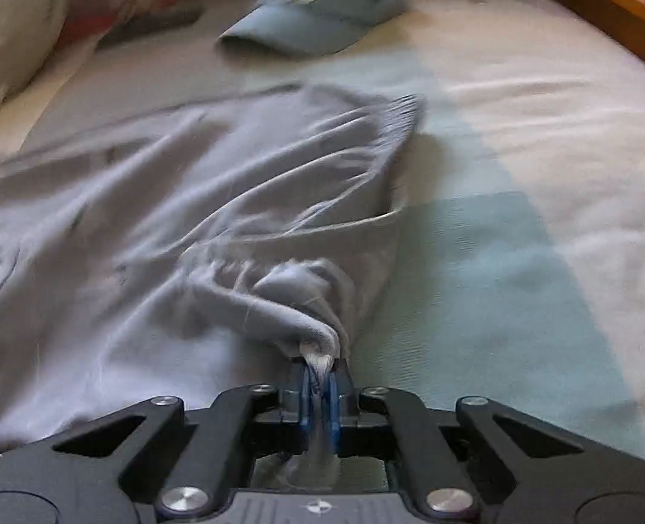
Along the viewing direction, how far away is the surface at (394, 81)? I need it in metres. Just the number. 0.379
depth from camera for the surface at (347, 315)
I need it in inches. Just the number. 7.3
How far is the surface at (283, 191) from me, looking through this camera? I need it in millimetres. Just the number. 246
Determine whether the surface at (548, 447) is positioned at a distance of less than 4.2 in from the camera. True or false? true
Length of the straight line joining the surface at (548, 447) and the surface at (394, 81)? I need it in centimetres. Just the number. 36.7
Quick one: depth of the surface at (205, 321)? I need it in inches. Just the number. 6.9
